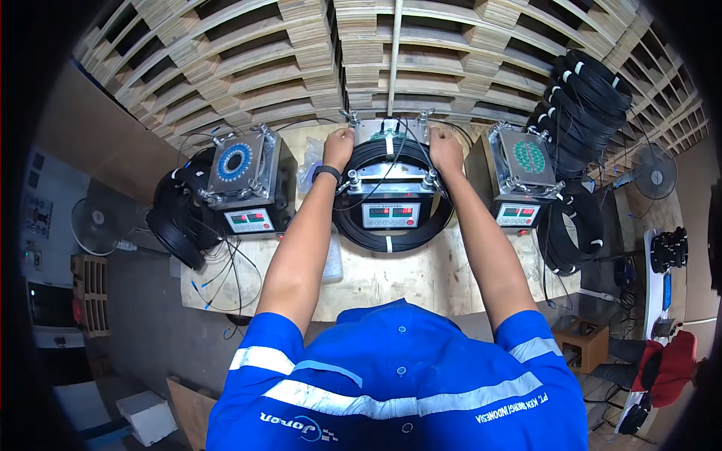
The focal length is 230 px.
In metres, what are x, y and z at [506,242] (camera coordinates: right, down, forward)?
(0.220, 0.008, 0.339)

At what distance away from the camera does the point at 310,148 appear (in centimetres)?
69.5

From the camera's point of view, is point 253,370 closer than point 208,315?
Yes

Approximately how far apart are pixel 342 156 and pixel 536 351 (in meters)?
0.472

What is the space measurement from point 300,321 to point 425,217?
46.0 cm

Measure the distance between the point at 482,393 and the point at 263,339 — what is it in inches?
9.81

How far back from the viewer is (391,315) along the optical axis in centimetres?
35.7

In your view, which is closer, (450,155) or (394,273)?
(450,155)

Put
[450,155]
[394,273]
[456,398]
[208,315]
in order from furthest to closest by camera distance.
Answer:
[208,315] > [394,273] > [450,155] > [456,398]

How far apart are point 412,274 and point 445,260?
120mm

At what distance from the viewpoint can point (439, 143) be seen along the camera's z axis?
1.477 feet

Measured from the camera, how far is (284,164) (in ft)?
2.776

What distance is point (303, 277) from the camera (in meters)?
0.315

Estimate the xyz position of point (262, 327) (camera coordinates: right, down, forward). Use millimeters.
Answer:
(-130, 106, 234)

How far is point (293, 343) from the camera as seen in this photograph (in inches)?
9.64

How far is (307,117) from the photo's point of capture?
964mm

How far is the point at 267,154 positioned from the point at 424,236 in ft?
1.641

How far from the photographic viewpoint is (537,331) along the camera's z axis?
222 mm

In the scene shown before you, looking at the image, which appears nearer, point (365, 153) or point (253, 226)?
point (365, 153)

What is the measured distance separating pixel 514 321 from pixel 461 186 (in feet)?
0.850

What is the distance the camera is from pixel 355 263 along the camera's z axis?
0.753 meters

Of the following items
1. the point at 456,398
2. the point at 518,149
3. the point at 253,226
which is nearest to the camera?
the point at 456,398

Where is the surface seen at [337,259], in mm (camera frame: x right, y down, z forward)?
(-114, 70, 735)
